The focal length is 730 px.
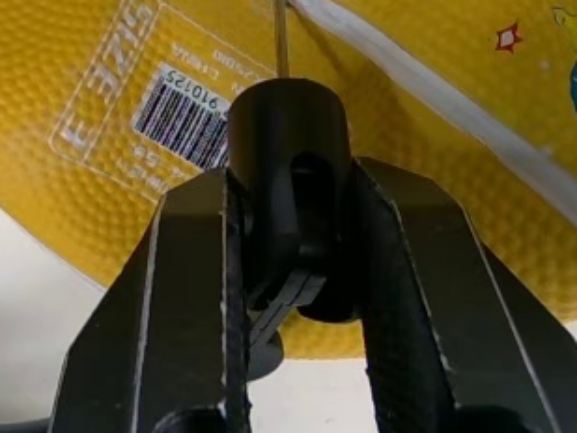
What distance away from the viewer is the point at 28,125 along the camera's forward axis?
0.411 feet

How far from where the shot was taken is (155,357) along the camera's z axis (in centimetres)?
6.5

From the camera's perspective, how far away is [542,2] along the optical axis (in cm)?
9.3

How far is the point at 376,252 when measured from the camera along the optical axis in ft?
0.281

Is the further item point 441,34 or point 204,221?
point 441,34

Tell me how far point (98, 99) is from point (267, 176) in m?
0.048

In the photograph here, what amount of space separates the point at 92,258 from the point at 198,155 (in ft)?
0.087

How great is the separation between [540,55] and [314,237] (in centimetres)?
3.8

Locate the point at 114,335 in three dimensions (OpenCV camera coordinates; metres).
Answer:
(-0.016, 0.011, 0.068)

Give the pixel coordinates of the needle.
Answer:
(279, 15)

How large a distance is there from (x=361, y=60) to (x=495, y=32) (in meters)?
0.022

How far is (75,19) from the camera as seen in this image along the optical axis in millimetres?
123

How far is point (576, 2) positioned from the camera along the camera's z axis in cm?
8.5

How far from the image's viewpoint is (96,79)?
125 mm

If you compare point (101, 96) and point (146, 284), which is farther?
point (101, 96)

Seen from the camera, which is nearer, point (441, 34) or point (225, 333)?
point (225, 333)

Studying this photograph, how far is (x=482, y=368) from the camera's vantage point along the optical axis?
0.066m

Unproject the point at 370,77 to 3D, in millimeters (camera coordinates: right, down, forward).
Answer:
(13, -22, 115)
